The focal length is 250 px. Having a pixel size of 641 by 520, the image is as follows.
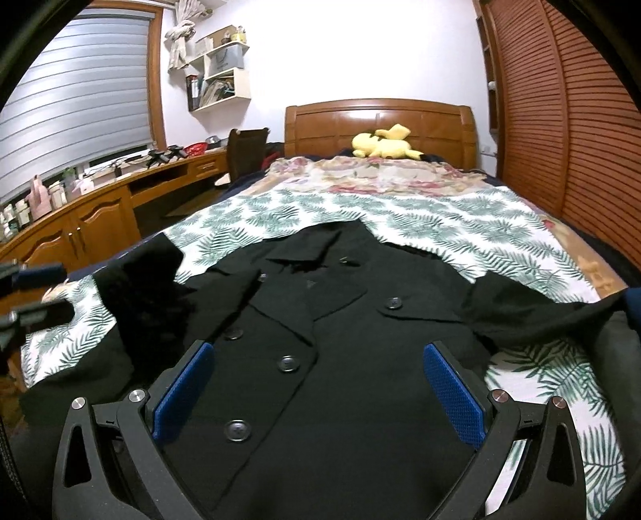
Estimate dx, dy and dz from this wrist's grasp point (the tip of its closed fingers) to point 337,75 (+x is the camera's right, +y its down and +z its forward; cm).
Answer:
(12.6, -152.6, 135.2)

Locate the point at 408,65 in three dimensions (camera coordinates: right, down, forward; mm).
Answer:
(650, -1531, 1314)

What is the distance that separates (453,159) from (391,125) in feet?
1.64

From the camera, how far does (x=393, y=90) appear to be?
1.44 metres

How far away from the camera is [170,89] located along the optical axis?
141.0 cm

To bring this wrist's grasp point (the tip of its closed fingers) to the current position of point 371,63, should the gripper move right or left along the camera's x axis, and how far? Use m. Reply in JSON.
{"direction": "right", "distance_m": 0.376}

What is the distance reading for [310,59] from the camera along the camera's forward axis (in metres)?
1.45

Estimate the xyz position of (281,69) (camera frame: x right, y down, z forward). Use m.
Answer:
(-0.321, -1.633, 1.530)

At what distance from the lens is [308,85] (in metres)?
1.56

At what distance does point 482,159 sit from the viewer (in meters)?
1.47

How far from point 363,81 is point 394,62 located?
1.005 ft

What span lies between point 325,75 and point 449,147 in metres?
1.07

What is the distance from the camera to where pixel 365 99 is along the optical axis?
151.9 cm

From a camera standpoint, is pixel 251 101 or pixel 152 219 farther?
pixel 251 101

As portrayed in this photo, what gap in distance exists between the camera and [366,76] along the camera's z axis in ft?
4.72

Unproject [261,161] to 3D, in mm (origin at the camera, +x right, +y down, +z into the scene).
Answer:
(-392, -734, 1518)

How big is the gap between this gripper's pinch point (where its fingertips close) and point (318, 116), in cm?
192.1

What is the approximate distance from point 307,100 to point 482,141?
4.506ft

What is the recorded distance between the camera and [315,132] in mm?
1668

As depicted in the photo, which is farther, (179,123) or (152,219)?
(179,123)

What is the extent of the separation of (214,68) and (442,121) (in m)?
1.85

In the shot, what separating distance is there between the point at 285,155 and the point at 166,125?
1.07 meters

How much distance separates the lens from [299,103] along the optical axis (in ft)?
5.41
